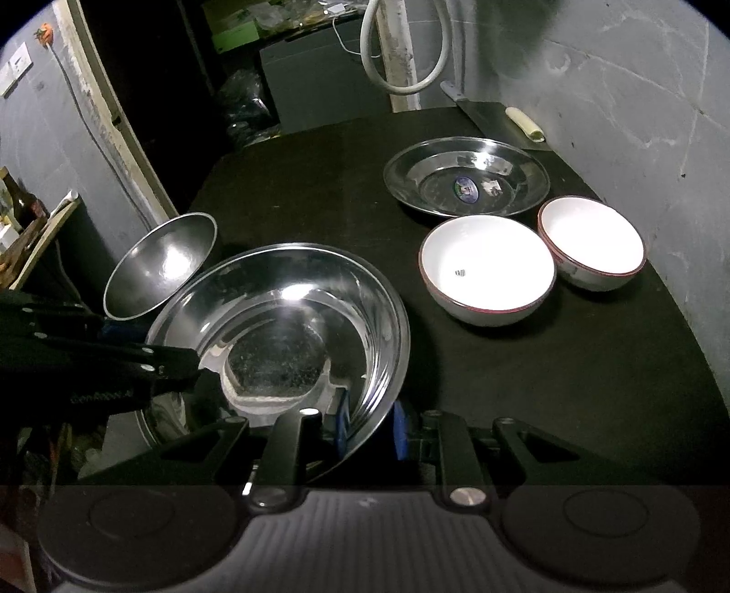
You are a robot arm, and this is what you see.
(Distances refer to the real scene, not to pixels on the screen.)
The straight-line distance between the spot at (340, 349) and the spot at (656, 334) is 22.7 centimetres.
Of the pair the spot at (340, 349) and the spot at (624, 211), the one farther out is the spot at (624, 211).
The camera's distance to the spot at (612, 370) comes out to 17.6 centimetres.
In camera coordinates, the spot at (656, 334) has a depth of 18.2 centimetres.
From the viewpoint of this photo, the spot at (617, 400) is 16.4 centimetres away.
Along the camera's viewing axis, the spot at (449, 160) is 33.2 centimetres out.
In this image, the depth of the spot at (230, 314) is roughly 21.4 centimetres.
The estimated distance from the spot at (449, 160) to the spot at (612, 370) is 26.6 centimetres.
